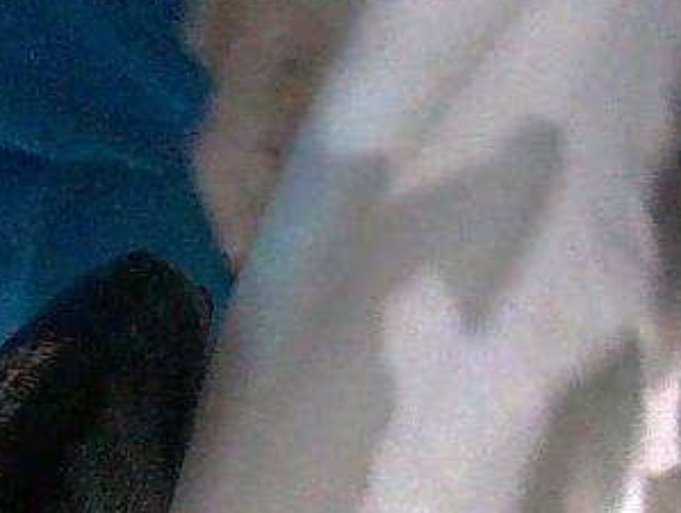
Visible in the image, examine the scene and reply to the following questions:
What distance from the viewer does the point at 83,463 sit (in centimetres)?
7.0

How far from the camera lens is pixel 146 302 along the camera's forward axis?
3.47 inches

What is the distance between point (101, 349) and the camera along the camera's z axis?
0.254 feet

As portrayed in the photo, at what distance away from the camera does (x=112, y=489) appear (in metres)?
0.076

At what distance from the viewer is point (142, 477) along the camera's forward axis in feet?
0.267

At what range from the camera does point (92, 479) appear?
0.072 meters

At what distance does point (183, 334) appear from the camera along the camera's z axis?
9.4 centimetres

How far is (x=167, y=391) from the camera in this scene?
0.088 metres

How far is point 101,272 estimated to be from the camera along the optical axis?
0.095m
